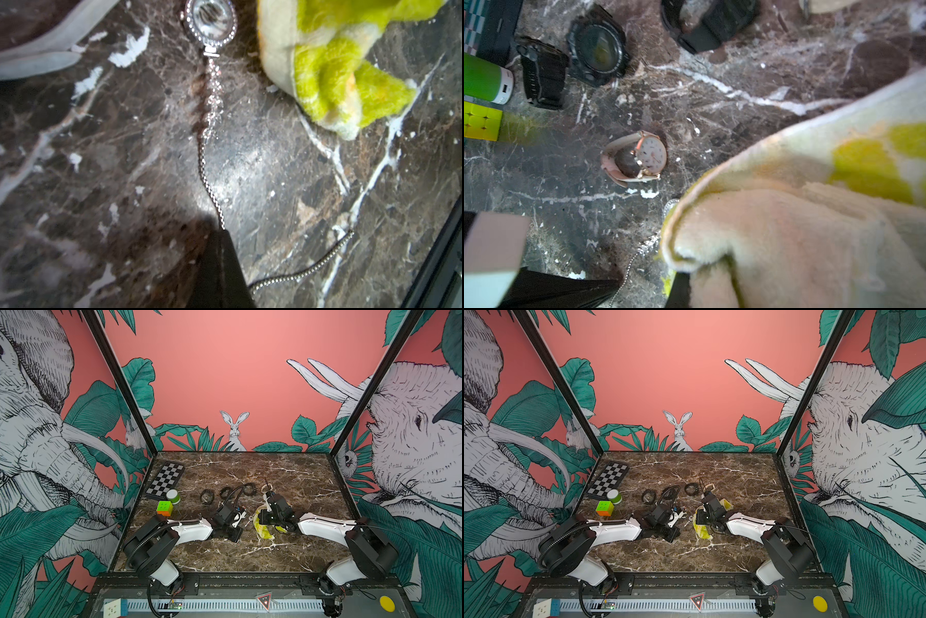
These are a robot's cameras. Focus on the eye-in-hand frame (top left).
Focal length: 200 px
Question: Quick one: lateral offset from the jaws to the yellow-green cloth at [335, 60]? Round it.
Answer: Roughly 5 centimeters to the right for the yellow-green cloth at [335, 60].

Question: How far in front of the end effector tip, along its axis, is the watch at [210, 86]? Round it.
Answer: Approx. 3 centimeters.

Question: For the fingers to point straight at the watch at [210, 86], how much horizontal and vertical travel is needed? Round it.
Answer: 0 centimeters to the left and 6 centimeters up in the tool frame.

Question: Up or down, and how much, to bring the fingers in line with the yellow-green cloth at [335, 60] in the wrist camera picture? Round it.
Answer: Around 7 centimeters up, I think.

